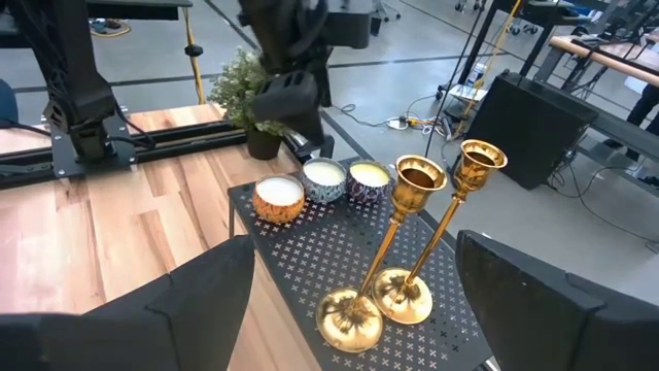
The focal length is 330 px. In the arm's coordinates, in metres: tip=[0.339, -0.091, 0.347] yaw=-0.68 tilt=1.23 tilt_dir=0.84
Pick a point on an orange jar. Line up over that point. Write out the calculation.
Orange jar: pixel (278, 198)
Spot straight below the gripper: below the picture
Gap right in the picture: about -0.039 m
Gap up in the picture: about 0.219 m
Picture right, in the arm's axes = (cos(yaw), sin(yaw)) = (cos(-0.68), sin(-0.68)) = (0.778, -0.629)
Picture up, in the arm's axes = (-sin(yaw), cos(yaw)) = (0.629, 0.778)
Move = gap right * picture right + gap up * picture up = -0.039 * (0.778, -0.629) + 0.219 * (0.629, 0.778) = (0.107, 0.195) m
New position = tip + move = (0.339, -0.091) + (0.107, 0.195) = (0.446, 0.104) m
Length of the move = sqrt(0.107^2 + 0.195^2) = 0.222 m
Lined up before the move (within 0.02 m)? 0.222 >= 0.02, so no
